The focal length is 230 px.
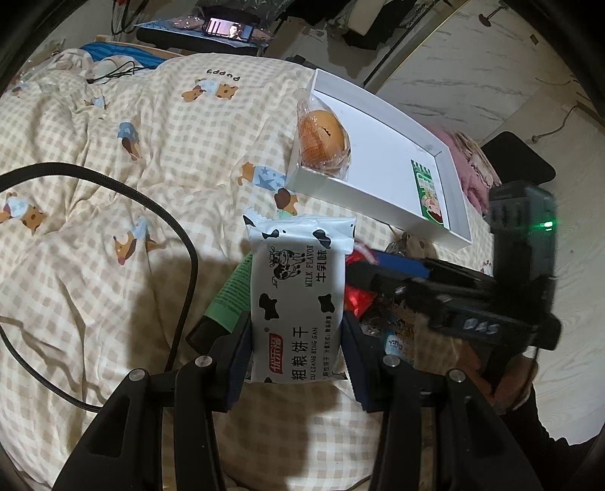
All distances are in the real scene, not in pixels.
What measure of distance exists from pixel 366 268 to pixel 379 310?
0.067 metres

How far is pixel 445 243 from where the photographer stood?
267mm

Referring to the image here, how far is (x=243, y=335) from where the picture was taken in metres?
0.098

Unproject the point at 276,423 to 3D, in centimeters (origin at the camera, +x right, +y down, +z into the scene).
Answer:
(-1.3, 11.2, 12.7)

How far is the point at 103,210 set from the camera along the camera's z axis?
0.165 metres

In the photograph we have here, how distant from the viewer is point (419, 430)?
0.140 ft

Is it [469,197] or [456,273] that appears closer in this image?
[456,273]

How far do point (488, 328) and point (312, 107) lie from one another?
8.21 inches

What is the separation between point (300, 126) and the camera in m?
0.169

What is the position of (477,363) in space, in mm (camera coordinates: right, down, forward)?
(154, 90, 138)

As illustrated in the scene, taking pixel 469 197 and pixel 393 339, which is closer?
pixel 393 339

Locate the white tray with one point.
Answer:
(378, 196)

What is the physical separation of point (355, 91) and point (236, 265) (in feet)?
0.956

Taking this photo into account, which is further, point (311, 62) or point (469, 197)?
point (311, 62)

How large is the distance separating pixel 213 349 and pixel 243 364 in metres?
0.015

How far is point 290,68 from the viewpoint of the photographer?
0.867 feet

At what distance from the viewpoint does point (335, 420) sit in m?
0.141

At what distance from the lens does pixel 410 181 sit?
11.55 inches
